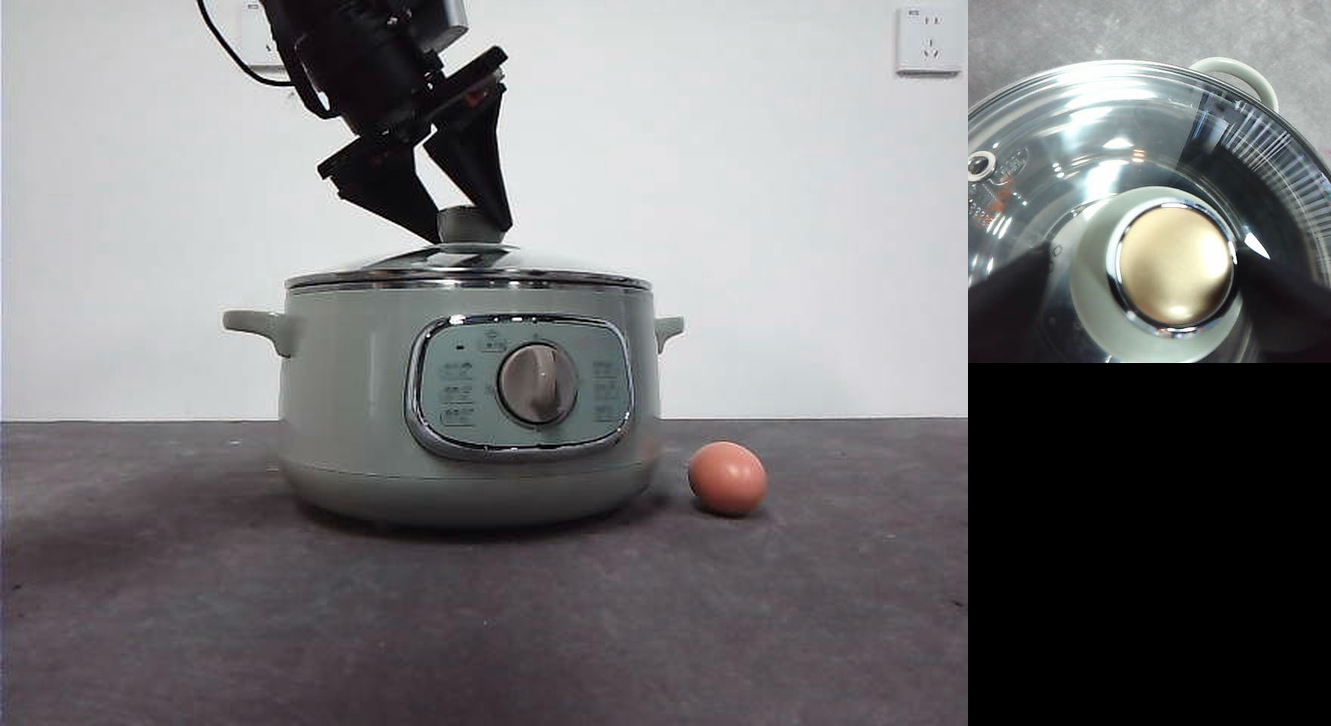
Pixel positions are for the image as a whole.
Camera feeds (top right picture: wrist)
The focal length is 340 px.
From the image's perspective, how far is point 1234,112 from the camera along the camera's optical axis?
0.698ft

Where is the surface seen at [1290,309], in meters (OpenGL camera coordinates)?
(0.037, -0.034, -0.091)

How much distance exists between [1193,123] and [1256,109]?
38 mm

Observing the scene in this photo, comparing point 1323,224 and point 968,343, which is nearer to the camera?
point 968,343

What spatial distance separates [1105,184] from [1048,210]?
38 millimetres

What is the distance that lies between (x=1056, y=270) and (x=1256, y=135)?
5.61 inches

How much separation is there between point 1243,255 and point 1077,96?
5.25 inches

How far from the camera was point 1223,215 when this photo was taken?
9.81 inches

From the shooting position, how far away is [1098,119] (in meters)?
0.209

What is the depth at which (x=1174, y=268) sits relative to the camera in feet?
0.373

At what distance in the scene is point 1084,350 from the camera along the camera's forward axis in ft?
0.437

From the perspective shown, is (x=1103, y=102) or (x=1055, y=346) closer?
(x=1055, y=346)

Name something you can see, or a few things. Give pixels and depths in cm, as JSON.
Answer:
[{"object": "lid knob", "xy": [1175, 264], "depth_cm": 11.4}]

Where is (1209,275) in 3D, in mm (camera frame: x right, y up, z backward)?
(20, -31, -114)

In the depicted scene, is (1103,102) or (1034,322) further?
(1103,102)

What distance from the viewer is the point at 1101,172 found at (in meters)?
0.219

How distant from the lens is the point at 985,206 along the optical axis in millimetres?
185

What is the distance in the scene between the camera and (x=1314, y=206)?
0.203 metres
